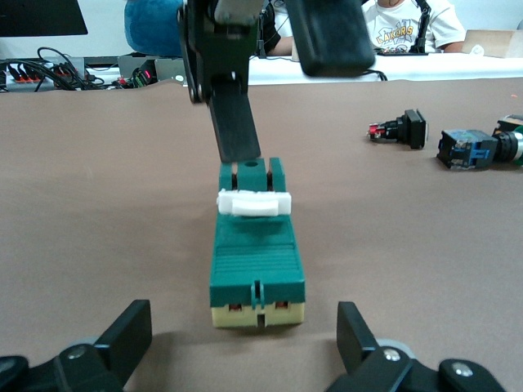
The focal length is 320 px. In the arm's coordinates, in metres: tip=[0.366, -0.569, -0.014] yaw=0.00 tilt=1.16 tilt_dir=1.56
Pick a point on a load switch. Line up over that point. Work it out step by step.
Load switch: at (257, 246)
Spot straight below the gripper: (244, 319)
Gap right in the picture ≈ 0.007 m
Gap up in the picture ≈ 0.016 m
Picture right, in the arm's axes = (cos(yaw), sin(yaw)) = (cos(0.00), sin(0.00)) = (1.000, 0.000)
Picture up, in the arm's axes = (-sin(yaw), cos(yaw)) = (0.000, 1.000)
Move = gap right * picture right + gap up * picture up = 0.007 * (1.000, 0.000) + 0.016 * (0.000, 1.000) = (0.007, 0.016) m
New position = tip + move = (0.366, -0.569) + (0.007, 0.016) = (0.373, -0.553) m
Length of the move = sqrt(0.007^2 + 0.016^2) = 0.017 m
Lined up already (within 0.02 m)? 0.017 < 0.02, so yes
